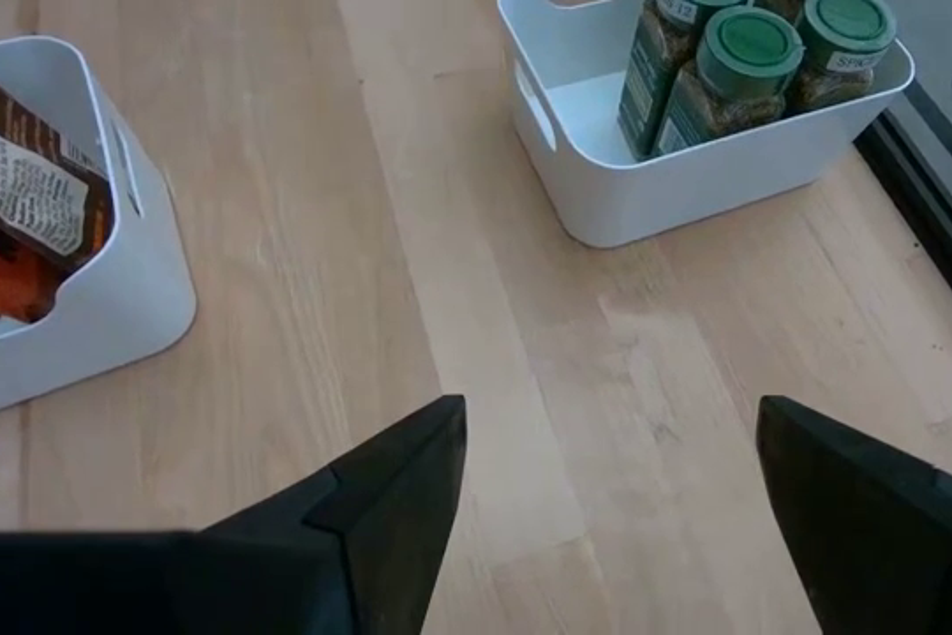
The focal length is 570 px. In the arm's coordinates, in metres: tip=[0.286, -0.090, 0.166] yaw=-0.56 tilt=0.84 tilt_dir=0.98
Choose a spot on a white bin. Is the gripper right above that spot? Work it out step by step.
White bin: at (623, 200)
Going straight down, the gripper lands at: (569, 531)
Error right in the image ≈ 0.023 m
Error up in the image ≈ 0.146 m
Image right, in the arm's axes = (cos(yaw), sin(yaw)) = (cos(-0.56), sin(-0.56)) = (0.847, -0.531)
Image up, in the arm's axes = (-sin(yaw), cos(yaw)) = (0.531, 0.847)
Move = error right · image right + error up · image up = 0.023 · (0.847, -0.531) + 0.146 · (0.531, 0.847) = (0.097, 0.111) m
Target = tip + move = (0.286, -0.090) + (0.097, 0.111) = (0.383, 0.021) m
Length of the move = √(0.097² + 0.111²) = 0.147 m
Lined up (within 0.02 m)? 0.147 ≥ 0.02, so no
